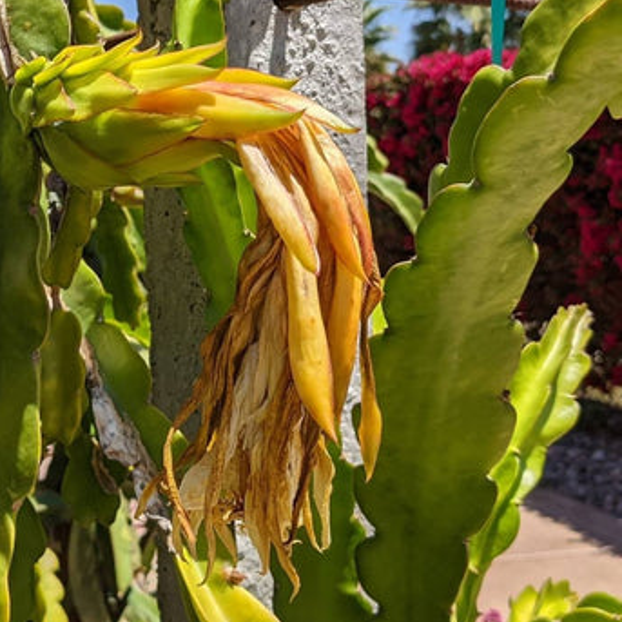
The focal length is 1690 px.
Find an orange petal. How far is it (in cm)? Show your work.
Position in the image: (309, 345)
Edge pixels: (291, 251), (330, 437)
Apparent size = √((330 − 291)² + (437 − 251)²) = 190 px
Actual size ≈ 10.2 cm
Distance = focal length × actual size / apparent size = 1690 × 10.2 / 190 = 90.7 cm
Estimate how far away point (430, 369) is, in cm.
111.5
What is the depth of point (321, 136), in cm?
94.5
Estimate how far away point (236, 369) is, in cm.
98.0
